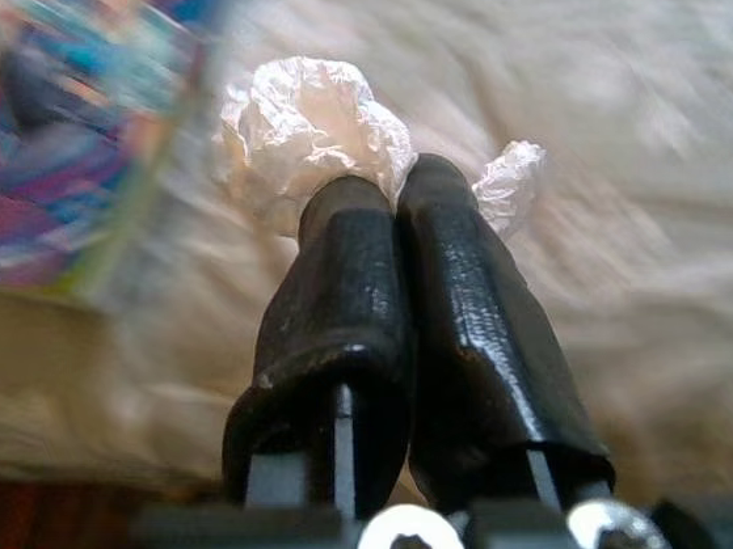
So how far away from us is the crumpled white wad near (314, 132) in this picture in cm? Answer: approx. 9.8 cm
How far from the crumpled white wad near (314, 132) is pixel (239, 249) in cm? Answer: approx. 12.5 cm
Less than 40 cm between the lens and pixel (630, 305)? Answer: yes
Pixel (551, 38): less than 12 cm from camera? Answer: no
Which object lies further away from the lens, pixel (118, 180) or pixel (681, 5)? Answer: pixel (681, 5)
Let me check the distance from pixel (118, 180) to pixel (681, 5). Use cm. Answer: approx. 26.5 cm
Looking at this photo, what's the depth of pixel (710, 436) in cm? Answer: approx. 20.1 cm
